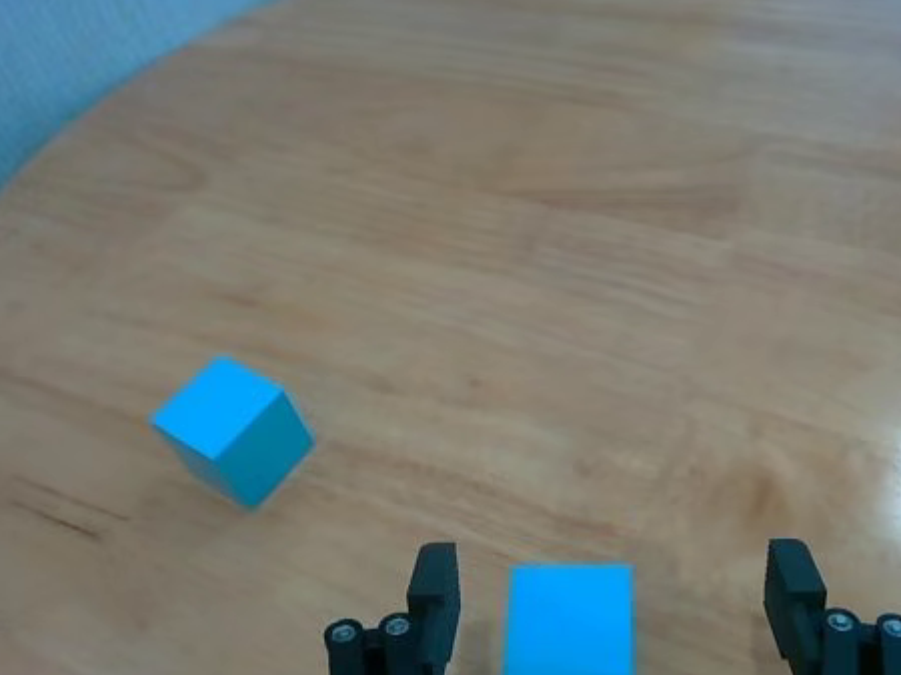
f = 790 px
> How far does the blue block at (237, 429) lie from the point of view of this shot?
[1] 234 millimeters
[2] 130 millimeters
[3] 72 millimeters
1
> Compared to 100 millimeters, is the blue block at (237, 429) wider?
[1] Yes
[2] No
2
